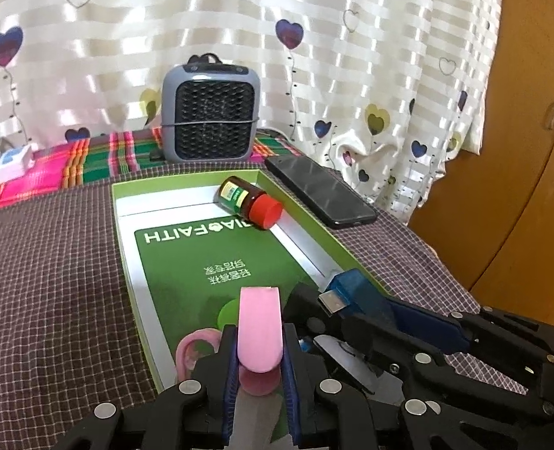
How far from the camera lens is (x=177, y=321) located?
153 millimetres

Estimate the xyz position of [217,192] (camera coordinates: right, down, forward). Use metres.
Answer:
(-0.057, -0.032, 0.264)

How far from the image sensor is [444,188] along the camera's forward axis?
78.0 cm

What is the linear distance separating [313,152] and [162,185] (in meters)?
0.446

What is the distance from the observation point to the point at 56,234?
0.192 metres

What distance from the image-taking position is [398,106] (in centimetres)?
56.0

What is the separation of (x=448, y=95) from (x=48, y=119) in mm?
873

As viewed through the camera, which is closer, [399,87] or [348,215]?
[348,215]

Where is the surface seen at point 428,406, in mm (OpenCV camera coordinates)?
(46, 50, 59)

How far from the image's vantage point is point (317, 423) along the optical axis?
0.199ft

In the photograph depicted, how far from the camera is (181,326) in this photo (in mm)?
151

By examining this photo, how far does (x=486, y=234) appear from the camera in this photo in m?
0.687

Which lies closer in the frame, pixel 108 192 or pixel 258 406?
pixel 258 406

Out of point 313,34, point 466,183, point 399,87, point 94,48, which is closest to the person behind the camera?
point 94,48

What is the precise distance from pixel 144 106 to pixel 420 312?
1.569 feet

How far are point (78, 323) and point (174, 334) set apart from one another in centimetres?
6.6

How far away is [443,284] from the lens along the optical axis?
0.234 m
